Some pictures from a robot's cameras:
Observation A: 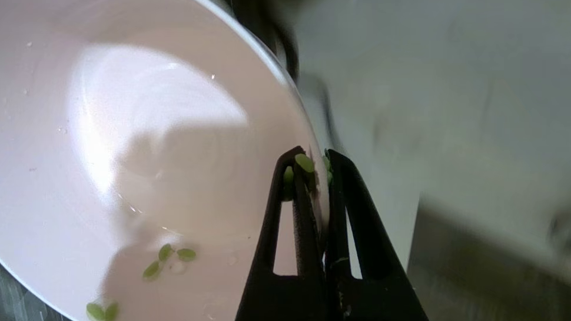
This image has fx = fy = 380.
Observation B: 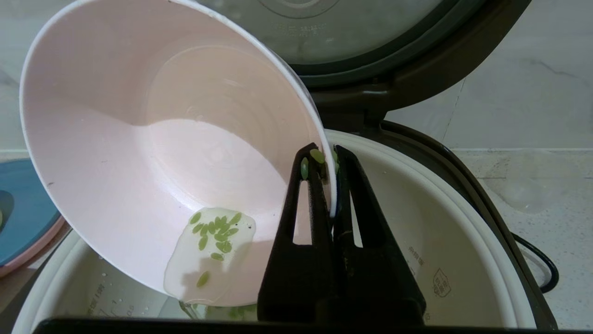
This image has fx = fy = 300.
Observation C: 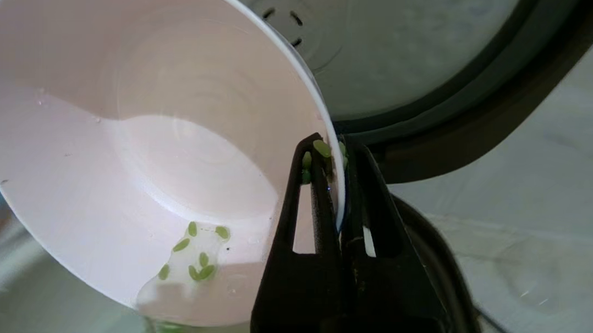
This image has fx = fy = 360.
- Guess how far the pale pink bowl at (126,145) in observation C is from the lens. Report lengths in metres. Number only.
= 0.199
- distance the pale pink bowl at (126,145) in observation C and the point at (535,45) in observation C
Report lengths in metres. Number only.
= 0.210
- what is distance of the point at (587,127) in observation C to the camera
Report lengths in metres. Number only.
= 0.363
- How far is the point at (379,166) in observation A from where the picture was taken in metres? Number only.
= 0.576
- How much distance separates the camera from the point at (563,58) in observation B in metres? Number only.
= 0.349
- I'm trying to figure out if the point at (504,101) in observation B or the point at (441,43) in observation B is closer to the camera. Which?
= point at (441,43) in observation B
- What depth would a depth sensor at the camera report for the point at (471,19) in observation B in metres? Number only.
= 0.174
